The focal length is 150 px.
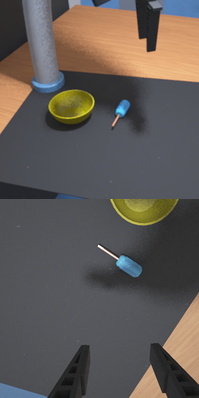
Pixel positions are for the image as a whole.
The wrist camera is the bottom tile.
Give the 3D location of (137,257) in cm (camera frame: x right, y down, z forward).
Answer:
(7.3, -7.8, 28.7)

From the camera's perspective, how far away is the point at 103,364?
1.216 feet

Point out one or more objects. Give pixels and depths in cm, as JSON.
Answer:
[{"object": "screwdriver", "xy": [125, 263], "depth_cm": 26.9}]

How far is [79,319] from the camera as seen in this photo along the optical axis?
1.097 ft

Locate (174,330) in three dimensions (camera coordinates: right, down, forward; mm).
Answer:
(171, 72, 335)

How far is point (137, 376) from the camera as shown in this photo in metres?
0.38

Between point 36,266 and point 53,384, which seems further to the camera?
point 53,384

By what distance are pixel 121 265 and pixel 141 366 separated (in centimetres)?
25.4

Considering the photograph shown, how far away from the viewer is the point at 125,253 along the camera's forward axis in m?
0.28

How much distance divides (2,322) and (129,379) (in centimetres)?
32.7

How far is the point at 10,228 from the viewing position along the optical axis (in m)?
0.28

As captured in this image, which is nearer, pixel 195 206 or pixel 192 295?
pixel 195 206

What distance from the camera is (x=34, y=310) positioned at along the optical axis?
0.33 meters

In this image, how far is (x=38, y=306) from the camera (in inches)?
12.94

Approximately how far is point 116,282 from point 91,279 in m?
0.05

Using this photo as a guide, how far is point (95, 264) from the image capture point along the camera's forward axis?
0.29 meters

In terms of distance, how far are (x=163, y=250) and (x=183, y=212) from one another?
7.1 centimetres
